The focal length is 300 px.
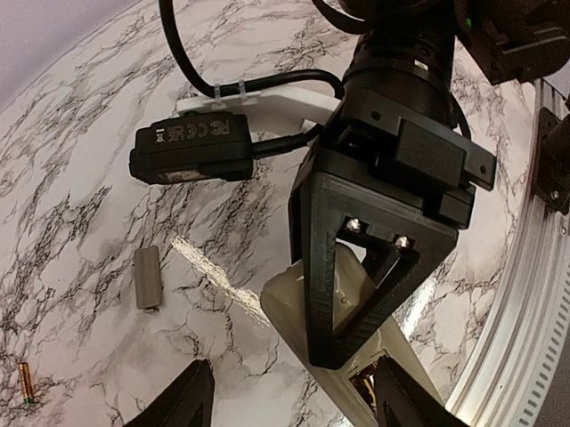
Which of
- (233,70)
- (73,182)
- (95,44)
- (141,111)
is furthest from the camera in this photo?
(95,44)

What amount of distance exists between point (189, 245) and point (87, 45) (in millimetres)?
424

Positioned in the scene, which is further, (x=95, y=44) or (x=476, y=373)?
(x=95, y=44)

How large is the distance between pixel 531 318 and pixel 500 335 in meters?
0.050

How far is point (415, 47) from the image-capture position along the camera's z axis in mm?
120

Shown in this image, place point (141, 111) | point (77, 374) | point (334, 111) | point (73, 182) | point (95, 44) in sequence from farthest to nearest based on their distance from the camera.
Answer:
1. point (95, 44)
2. point (141, 111)
3. point (73, 182)
4. point (77, 374)
5. point (334, 111)

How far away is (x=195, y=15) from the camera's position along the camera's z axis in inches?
15.44

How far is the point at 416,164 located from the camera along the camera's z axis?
0.295 ft

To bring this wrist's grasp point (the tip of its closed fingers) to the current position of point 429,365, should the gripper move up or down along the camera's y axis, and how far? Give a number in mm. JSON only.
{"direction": "down", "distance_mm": 73}

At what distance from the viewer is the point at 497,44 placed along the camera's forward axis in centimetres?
10.7

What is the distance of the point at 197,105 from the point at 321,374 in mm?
132

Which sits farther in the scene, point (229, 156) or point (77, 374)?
point (77, 374)

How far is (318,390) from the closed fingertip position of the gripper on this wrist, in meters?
0.147

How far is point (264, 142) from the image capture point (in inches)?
5.03

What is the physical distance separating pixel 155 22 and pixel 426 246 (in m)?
0.514

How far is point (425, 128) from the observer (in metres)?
0.091

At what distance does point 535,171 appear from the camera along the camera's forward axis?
0.989 ft

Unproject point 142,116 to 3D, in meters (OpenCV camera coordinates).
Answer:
(-0.173, -0.121, 0.307)

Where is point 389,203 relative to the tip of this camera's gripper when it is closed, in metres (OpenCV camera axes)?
(0.035, -0.059, 0.013)

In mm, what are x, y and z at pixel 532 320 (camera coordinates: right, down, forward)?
(255, 107, 234)

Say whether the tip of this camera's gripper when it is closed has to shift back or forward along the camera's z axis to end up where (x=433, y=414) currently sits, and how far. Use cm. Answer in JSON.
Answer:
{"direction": "back", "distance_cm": 3.7}

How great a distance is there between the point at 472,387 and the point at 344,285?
210mm

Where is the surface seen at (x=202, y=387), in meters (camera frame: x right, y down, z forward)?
(-0.028, 0.053, 0.083)

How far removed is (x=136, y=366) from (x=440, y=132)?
0.266 metres

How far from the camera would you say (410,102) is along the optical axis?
0.379ft

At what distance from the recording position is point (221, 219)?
0.264 metres

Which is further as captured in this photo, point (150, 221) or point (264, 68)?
point (264, 68)
